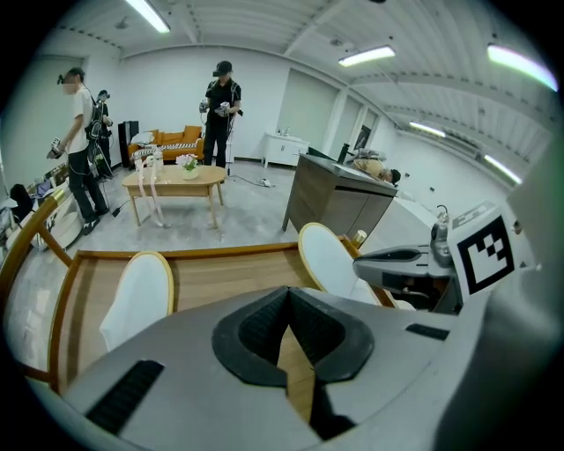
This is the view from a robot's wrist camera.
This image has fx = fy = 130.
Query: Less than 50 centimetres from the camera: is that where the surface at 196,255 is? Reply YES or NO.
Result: YES
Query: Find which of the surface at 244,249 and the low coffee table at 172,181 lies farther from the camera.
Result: low coffee table at 172,181
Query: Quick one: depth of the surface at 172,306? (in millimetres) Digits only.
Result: 136
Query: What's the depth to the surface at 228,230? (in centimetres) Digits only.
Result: 117.6
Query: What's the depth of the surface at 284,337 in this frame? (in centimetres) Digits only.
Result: 15.3
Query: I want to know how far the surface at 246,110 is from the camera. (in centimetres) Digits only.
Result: 234.4
